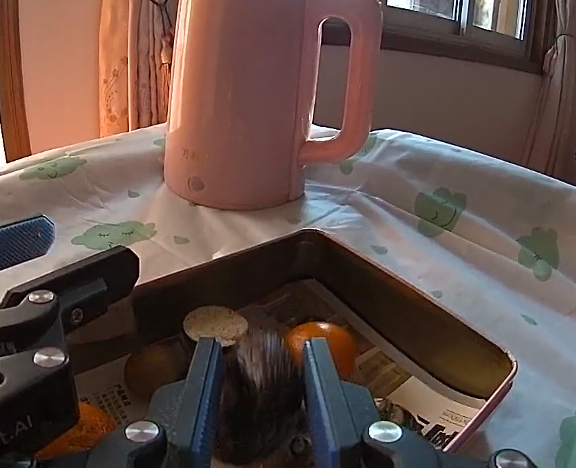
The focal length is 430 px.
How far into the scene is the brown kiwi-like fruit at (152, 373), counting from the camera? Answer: 0.180 metres.
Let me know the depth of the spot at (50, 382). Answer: 0.071 metres.
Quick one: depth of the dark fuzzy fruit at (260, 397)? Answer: 0.105 metres.
